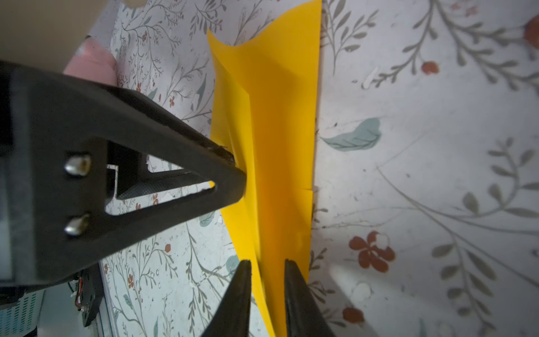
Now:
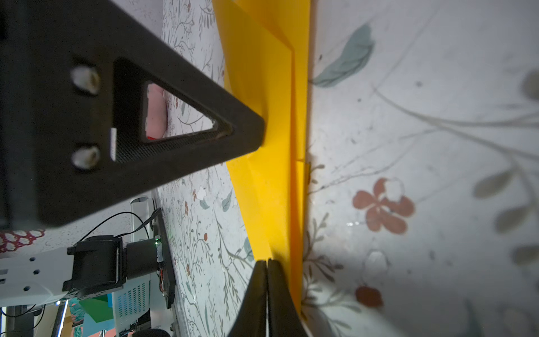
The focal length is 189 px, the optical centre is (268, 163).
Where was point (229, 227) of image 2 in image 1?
[207, 243]
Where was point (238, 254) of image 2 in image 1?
[217, 271]
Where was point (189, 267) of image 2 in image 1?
[133, 278]
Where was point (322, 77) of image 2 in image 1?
[334, 140]
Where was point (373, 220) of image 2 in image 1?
[364, 259]
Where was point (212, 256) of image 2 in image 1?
[176, 269]
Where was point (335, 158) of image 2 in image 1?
[338, 207]
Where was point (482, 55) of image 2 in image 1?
[446, 173]
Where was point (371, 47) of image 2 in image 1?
[378, 136]
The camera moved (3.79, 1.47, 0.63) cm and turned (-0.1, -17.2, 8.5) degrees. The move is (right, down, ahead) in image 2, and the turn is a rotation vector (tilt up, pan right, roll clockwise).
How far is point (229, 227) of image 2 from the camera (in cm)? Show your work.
Match in image 1: (207, 243)
Lens distortion: small, but non-square pixels can throw off triangulation
Depth by eye ≈ 14.9 cm
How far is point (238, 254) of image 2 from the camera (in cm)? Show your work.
Match in image 1: (217, 271)
Lens distortion: small, but non-square pixels can throw off triangulation
Depth by eye ≈ 13.8 cm
